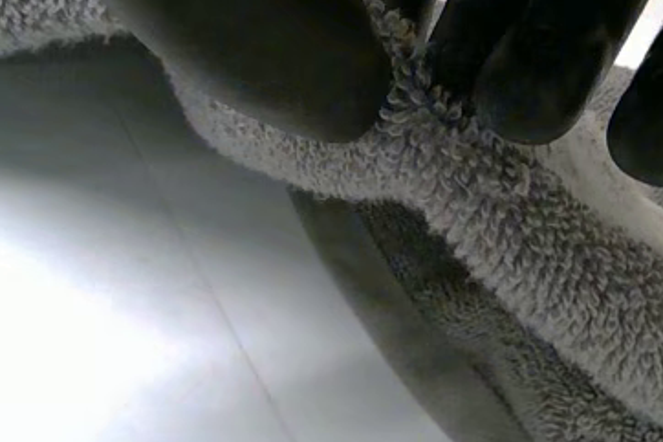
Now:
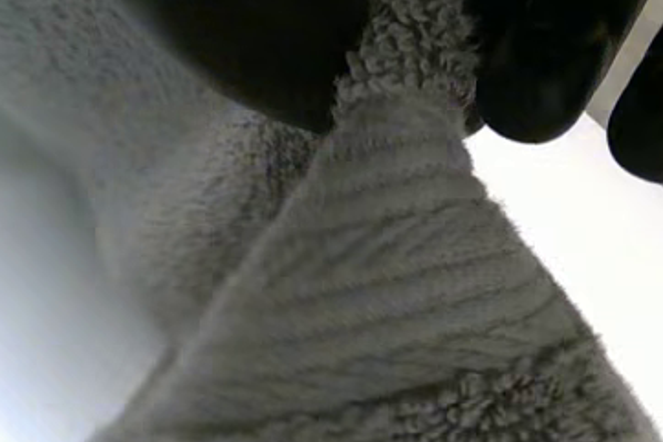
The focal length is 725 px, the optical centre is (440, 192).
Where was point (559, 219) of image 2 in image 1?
out of view
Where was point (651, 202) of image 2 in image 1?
out of view
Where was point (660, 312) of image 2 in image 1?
out of view
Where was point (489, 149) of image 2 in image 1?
out of view
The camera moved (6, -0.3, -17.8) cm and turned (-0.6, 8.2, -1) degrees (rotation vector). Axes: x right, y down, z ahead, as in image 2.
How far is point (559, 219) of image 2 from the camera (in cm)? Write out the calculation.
Match in image 1: out of view, so can't triangulate
Depth by eye ≈ 61.9 cm
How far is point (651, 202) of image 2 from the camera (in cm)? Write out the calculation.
Match in image 1: out of view, so can't triangulate
Depth by eye ≈ 71.7 cm
